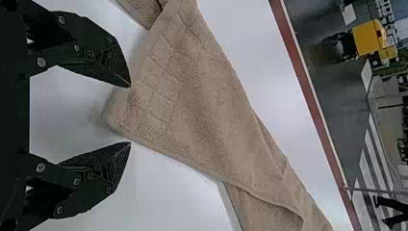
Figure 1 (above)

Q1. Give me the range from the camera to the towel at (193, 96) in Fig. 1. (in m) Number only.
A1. 0.28

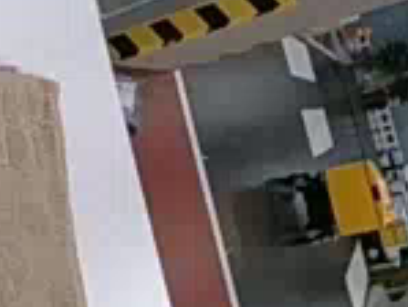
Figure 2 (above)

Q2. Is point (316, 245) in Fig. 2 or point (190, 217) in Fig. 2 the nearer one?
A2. point (190, 217) in Fig. 2

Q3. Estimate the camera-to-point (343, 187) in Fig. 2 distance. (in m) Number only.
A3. 4.76

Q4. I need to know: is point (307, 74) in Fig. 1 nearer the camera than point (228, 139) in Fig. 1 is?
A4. No

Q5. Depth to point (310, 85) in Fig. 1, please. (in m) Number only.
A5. 2.87

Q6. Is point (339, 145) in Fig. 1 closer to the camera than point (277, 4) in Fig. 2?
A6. No

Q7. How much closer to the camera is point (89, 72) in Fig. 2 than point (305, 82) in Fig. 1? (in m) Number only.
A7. 2.24

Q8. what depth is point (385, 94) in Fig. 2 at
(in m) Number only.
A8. 14.54

